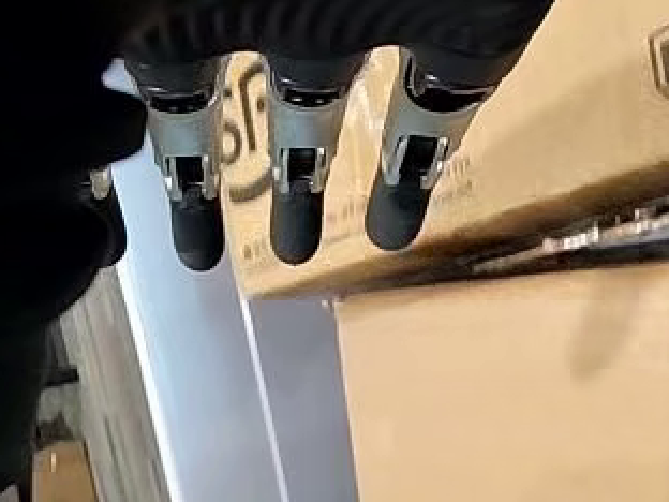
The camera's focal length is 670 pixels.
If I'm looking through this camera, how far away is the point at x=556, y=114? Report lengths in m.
I'd say 0.27 meters.
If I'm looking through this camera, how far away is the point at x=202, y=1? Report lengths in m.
I'd say 0.07 meters.
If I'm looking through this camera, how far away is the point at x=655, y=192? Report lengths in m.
I'd say 0.28 meters.
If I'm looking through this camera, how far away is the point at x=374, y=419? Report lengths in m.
I'd say 0.40 meters.
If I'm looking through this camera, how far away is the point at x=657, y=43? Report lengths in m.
I'd say 0.24 meters.
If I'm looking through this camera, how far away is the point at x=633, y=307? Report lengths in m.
I'd say 0.29 meters.
